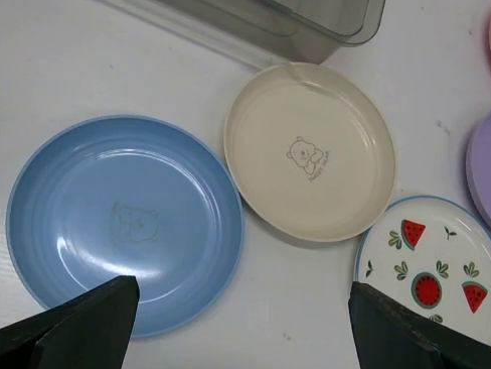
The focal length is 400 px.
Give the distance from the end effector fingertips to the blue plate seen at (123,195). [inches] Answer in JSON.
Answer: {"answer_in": 10.0}
